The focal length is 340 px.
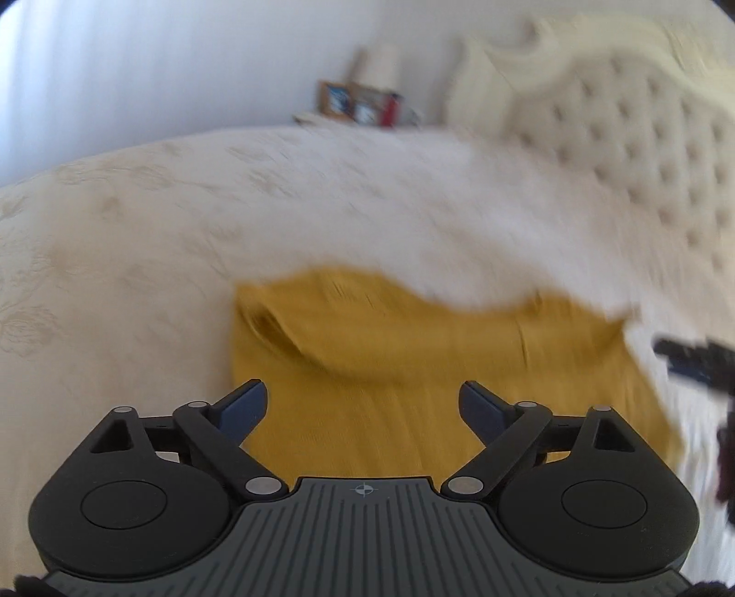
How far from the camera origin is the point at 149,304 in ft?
0.708

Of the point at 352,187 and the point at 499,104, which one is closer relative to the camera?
the point at 352,187

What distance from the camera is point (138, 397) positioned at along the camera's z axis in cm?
16.2

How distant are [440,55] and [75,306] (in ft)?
5.253

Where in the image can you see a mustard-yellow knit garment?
(413, 367)

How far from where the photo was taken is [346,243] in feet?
1.134

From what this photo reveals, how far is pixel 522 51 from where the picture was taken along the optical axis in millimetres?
935

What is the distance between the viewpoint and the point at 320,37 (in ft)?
3.687

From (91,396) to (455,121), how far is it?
4.789 feet

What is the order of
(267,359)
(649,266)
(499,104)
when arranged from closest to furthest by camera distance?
1. (267,359)
2. (649,266)
3. (499,104)

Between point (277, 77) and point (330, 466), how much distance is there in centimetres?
141.7

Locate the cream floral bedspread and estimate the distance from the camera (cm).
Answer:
[137,229], 27.0 cm

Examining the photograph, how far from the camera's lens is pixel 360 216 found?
0.399m

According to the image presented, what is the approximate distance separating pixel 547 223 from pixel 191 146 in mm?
675

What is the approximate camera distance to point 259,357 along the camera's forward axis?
0.200 meters

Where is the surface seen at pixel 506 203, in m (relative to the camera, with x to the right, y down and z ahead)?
(0.293, -0.213, 0.638)

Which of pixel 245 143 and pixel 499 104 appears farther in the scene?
pixel 499 104

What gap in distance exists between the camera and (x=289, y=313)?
229mm

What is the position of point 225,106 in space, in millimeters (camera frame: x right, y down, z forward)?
(-506, -735, 1025)
